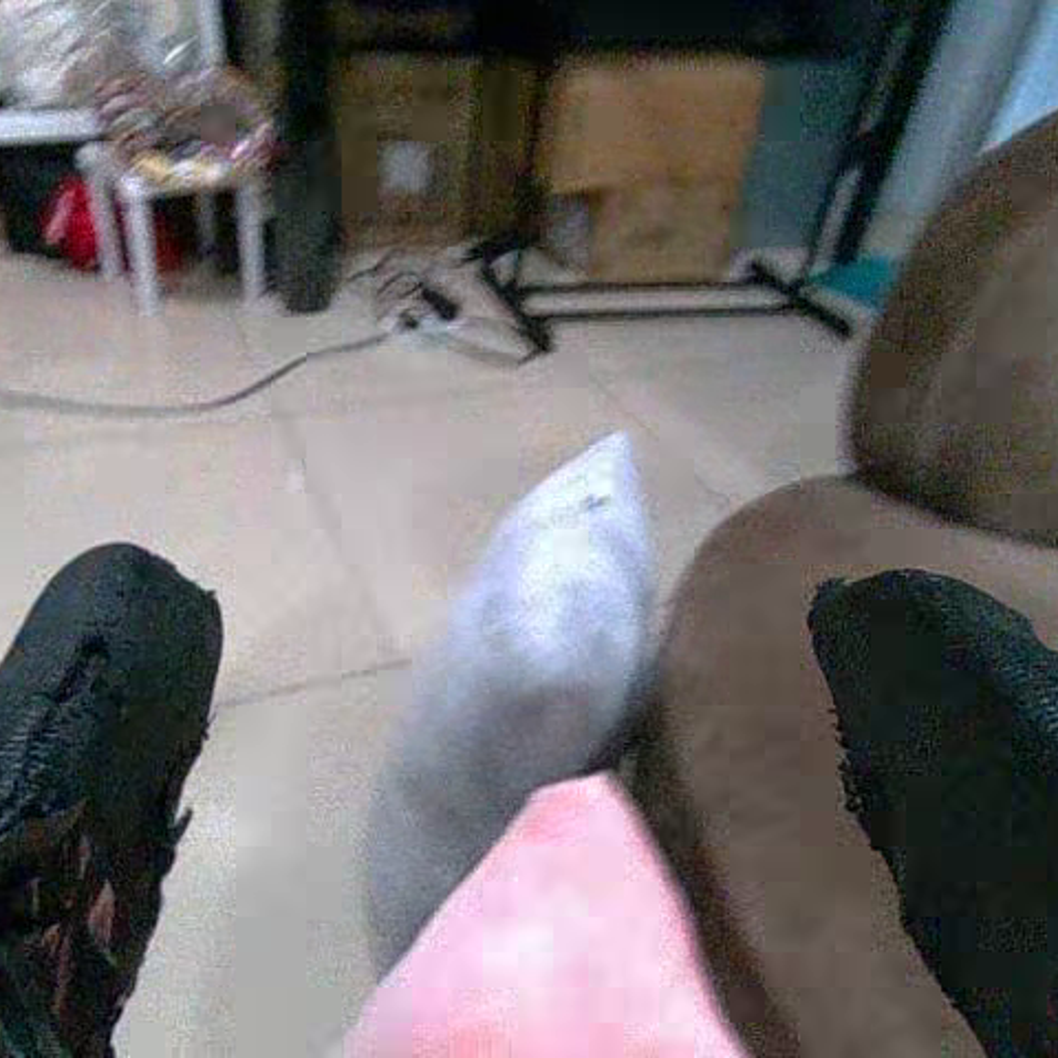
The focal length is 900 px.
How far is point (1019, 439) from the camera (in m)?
0.566
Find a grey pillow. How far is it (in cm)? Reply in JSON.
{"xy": [525, 640], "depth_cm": 48.1}
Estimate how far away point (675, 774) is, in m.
0.453
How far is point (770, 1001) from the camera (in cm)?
35.7
